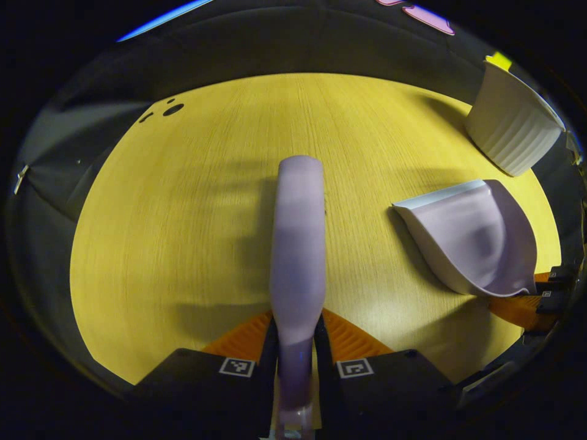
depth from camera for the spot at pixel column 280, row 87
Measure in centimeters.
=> 30.2 centimeters
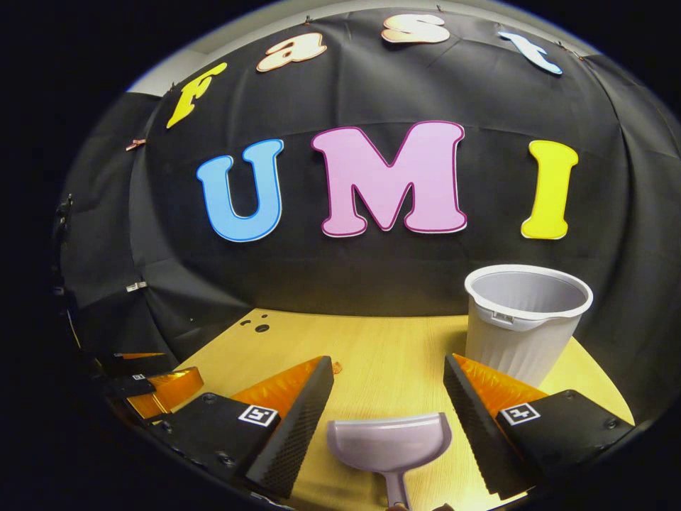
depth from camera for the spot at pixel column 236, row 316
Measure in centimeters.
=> 78.9 centimeters
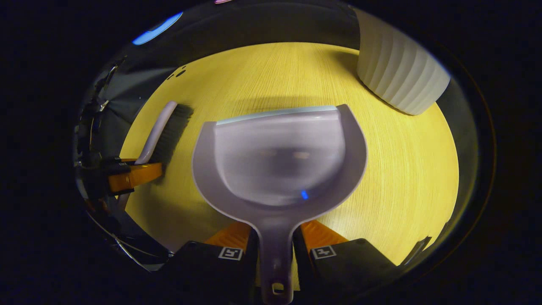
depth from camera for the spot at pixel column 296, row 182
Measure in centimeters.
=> 15.0 centimeters
